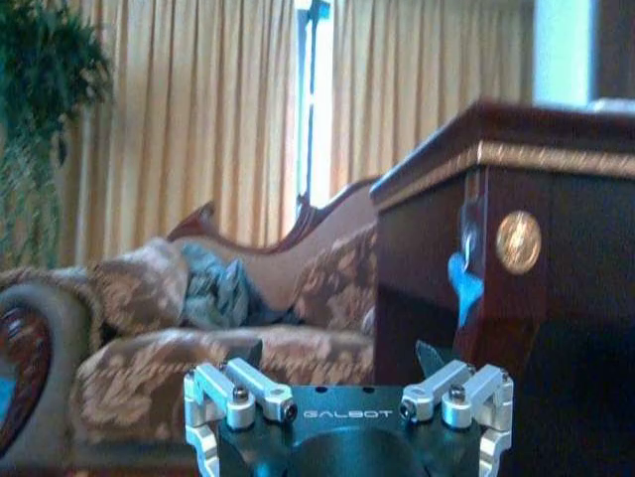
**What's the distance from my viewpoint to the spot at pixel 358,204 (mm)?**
It's roughly 2090 mm from the lens.

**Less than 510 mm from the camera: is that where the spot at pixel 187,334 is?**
no

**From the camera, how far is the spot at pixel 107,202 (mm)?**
2491 mm, roughly.

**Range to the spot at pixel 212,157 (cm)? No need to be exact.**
Around 259 cm.

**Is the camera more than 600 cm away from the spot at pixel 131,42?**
no

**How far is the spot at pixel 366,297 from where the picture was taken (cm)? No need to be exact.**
The depth is 167 cm.

